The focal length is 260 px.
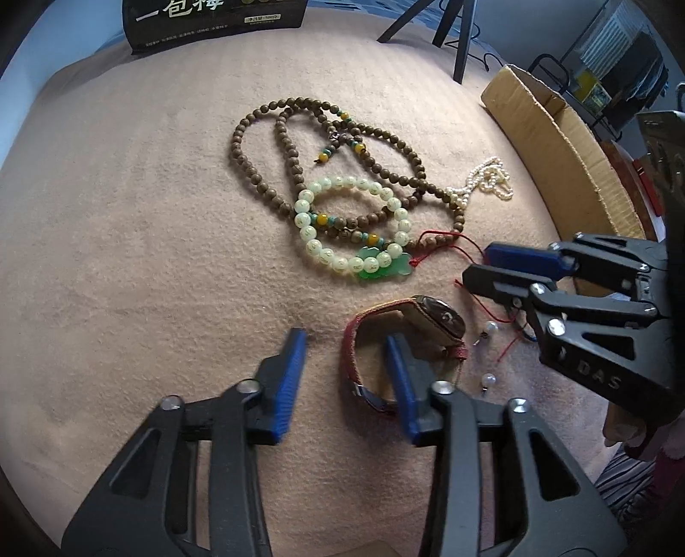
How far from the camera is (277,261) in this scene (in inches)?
4.96

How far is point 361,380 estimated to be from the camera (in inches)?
4.52

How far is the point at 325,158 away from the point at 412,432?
14.7cm

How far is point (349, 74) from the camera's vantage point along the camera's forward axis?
19.7cm

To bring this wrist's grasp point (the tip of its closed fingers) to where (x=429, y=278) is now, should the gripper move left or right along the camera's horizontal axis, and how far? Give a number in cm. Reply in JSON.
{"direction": "right", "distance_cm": 4.7}

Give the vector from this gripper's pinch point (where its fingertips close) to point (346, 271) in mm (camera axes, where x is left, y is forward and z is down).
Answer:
(-1, 1, -34)

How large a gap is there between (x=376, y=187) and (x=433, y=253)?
1.96 inches

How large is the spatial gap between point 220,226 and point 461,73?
34.1 centimetres

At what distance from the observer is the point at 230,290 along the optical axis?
117 mm

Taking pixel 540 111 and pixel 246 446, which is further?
pixel 540 111

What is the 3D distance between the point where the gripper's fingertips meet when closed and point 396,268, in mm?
46

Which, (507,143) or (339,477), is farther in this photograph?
(507,143)

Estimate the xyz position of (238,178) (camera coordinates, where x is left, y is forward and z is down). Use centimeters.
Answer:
(6.1, 13.7, -5.3)

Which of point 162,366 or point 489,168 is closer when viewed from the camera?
point 162,366

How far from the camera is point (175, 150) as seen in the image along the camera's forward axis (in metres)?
0.14

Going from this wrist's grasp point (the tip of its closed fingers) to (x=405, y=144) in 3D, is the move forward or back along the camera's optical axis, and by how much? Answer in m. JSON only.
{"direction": "forward", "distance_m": 0.043}

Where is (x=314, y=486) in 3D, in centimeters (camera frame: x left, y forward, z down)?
(1.4, 9.4, 10.3)

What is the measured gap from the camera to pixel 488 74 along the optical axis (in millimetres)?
298

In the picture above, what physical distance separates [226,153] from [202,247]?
0.07m

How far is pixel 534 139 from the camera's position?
7.02 inches

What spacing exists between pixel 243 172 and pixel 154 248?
0.07 metres

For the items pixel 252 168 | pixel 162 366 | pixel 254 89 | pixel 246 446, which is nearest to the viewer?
pixel 246 446

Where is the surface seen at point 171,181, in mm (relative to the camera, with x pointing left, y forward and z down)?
(104, 128, -54)

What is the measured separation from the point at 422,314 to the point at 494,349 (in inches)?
2.53

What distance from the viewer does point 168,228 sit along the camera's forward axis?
4.68 inches

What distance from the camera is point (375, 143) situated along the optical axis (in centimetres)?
16.8

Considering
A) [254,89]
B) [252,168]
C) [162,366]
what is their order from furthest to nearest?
[254,89] → [252,168] → [162,366]
